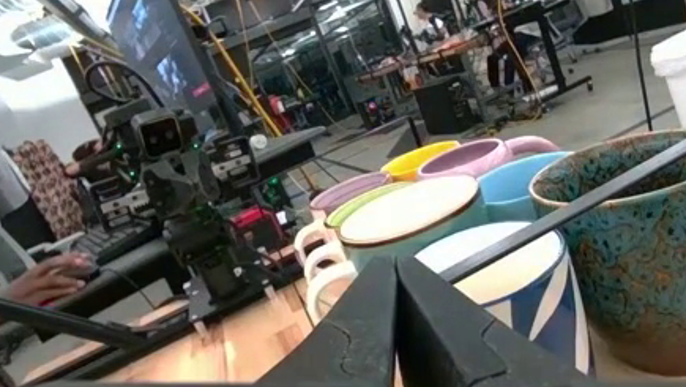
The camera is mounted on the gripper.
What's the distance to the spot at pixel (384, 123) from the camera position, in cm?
~595.0 cm
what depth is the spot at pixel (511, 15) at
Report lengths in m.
~4.235 m
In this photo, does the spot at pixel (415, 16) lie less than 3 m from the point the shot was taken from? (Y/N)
N
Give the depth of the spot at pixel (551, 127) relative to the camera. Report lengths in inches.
~156.0 in
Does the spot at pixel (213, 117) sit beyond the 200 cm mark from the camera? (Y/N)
N
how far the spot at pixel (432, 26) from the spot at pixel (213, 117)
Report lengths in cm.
~468.3 cm
